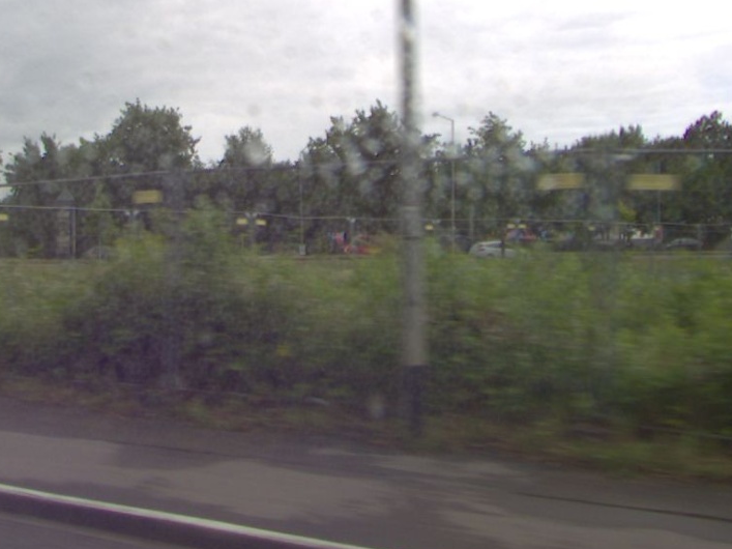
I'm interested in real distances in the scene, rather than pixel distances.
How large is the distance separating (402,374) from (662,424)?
1818 millimetres

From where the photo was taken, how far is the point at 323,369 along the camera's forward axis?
8088 mm

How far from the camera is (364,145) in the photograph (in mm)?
68219

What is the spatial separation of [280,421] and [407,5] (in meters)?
3.12

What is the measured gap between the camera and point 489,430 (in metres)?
7.53

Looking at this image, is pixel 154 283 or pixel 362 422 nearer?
pixel 362 422

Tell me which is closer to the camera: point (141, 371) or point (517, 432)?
point (517, 432)

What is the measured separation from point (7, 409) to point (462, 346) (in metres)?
3.78

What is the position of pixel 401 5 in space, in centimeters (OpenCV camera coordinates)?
(22, -179, 718)

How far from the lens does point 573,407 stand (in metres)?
7.50

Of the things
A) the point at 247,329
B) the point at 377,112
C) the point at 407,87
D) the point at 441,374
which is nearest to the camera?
the point at 407,87

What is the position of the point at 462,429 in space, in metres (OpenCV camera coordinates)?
(0.65, 1.06, 7.58)

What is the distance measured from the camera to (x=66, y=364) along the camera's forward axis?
9429 millimetres

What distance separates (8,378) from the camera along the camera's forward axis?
9.17m

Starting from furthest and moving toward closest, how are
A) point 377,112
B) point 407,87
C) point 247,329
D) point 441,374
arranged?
point 377,112
point 247,329
point 441,374
point 407,87

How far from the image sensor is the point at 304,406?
8186 millimetres

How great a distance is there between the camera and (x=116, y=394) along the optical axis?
28.1ft

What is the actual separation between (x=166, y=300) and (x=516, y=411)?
307 centimetres

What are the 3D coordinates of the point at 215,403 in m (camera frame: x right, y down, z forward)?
(-1.26, 1.04, 8.48)

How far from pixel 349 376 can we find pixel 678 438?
231cm

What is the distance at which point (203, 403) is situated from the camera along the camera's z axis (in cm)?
852

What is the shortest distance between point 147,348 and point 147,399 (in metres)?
0.68
